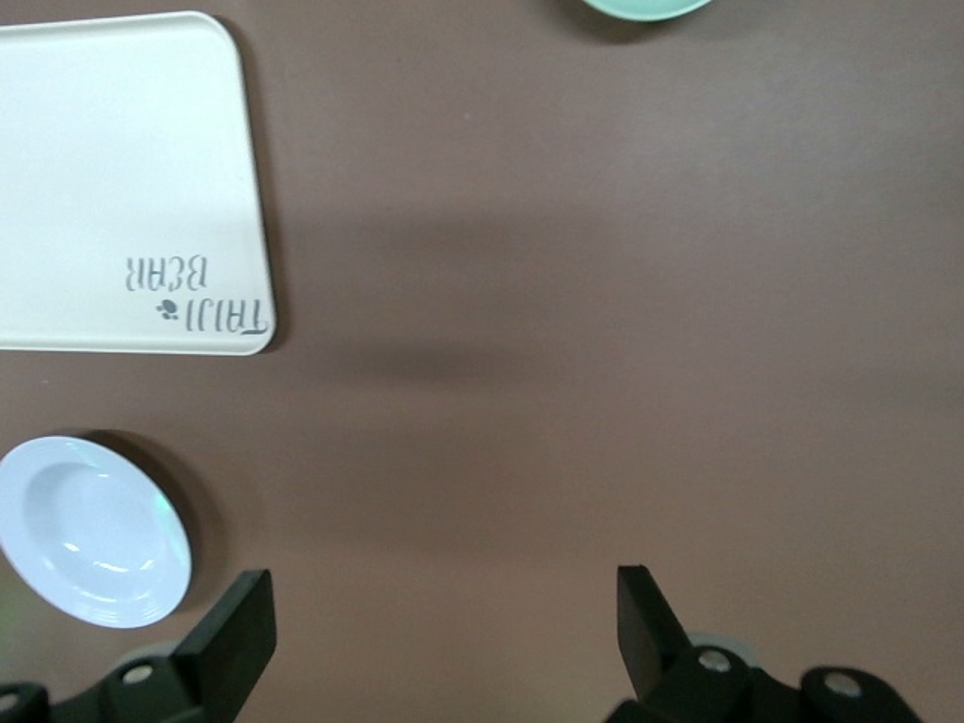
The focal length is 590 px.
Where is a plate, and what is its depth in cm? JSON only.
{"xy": [92, 532], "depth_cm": 59.9}
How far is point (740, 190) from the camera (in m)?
0.403
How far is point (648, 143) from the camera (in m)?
0.404
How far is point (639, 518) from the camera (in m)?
0.492
